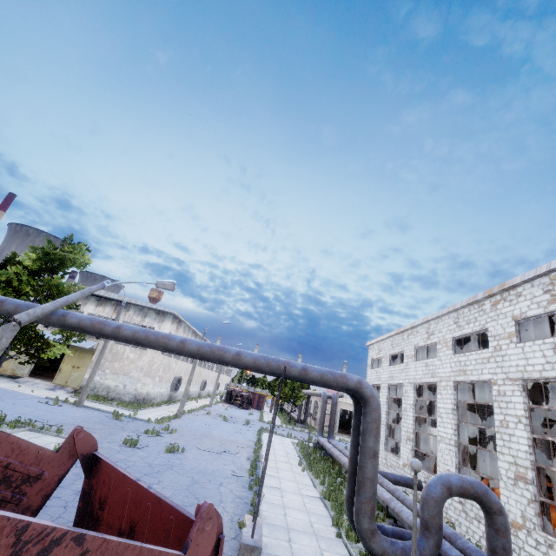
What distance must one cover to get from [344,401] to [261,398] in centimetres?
1941

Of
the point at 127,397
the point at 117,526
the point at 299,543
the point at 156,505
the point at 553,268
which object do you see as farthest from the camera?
the point at 127,397

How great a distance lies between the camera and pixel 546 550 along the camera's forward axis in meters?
9.42

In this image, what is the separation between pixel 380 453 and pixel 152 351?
23899mm

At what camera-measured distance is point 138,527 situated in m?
3.61

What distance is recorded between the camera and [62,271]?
14516 millimetres

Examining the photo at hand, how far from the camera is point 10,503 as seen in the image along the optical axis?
3779 millimetres

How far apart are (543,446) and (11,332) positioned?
41822 mm

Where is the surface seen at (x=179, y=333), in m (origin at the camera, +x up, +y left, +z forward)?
(-6.96, 12.45, 35.09)

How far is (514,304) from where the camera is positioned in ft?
42.0

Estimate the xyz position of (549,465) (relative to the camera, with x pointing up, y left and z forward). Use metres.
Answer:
(-18.10, -26.25, 26.88)

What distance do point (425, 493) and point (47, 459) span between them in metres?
9.38

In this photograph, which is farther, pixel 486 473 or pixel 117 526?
pixel 486 473

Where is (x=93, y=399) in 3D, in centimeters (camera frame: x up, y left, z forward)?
(-1135, 1729, 2603)

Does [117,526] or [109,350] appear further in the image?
[109,350]

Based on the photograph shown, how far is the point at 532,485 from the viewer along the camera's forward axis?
10.3 metres

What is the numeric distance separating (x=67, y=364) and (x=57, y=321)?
25.7m

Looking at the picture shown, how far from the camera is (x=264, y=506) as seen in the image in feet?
37.3

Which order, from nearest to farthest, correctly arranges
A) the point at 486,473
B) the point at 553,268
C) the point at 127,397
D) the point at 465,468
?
the point at 553,268 < the point at 465,468 < the point at 486,473 < the point at 127,397

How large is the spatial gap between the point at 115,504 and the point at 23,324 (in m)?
6.85

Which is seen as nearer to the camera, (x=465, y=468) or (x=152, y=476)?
(x=152, y=476)

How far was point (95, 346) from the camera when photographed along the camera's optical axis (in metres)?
29.7

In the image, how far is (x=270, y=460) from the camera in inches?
741
